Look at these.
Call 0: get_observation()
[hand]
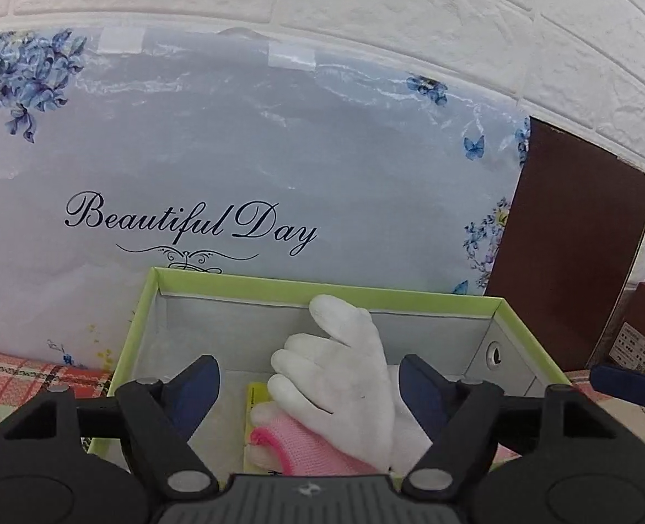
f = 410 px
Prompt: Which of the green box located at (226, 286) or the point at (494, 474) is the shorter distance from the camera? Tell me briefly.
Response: That would be the point at (494, 474).

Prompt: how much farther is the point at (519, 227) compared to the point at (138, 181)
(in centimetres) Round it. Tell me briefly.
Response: 7 centimeters farther.

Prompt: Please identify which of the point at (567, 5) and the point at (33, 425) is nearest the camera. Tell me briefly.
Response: The point at (33, 425) is the nearer one.

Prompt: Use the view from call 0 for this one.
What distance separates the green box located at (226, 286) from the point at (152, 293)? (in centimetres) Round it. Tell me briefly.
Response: The distance is about 5 centimeters.

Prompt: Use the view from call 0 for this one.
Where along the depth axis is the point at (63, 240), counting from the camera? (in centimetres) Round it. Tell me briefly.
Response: About 24 centimeters from the camera.

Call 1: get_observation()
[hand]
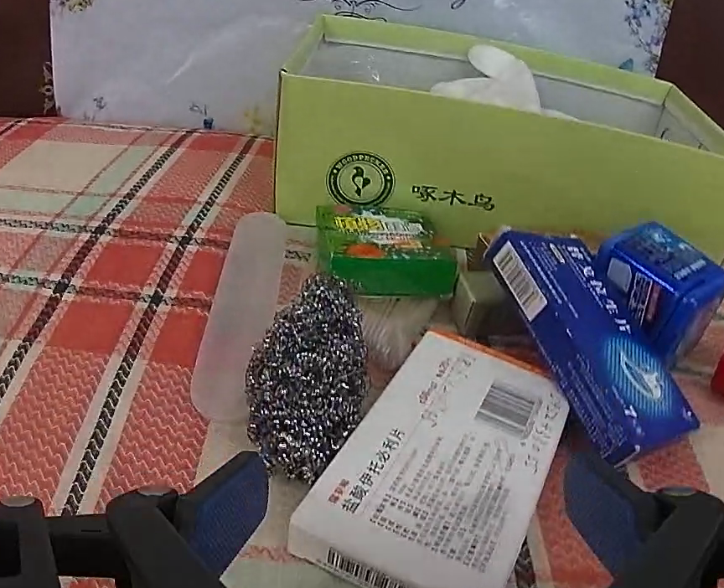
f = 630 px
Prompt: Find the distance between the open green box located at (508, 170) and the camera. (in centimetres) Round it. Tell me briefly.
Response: I'd say 32 centimeters.

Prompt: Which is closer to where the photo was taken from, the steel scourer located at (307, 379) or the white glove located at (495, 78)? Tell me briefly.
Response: The steel scourer is nearer the lens.

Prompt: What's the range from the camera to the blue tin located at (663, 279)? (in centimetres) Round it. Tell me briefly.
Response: It's 26 centimeters away.

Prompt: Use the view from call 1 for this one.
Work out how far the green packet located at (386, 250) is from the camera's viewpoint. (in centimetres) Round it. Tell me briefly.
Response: It's about 28 centimeters away.

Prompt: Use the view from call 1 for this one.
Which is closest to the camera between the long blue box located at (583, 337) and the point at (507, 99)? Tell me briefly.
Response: The long blue box located at (583, 337), by the look of it.

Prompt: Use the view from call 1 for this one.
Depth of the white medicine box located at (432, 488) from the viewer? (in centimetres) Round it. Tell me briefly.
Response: Maybe 19 centimeters.

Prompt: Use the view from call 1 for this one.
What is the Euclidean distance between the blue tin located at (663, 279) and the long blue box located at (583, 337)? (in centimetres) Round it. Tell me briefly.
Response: Roughly 6 centimeters in a straight line.

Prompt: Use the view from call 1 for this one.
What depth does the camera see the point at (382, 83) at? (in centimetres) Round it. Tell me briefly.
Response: It's about 44 centimeters away.

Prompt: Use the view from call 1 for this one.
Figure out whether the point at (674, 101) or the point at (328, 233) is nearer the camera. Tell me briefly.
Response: The nearer one is the point at (328, 233).

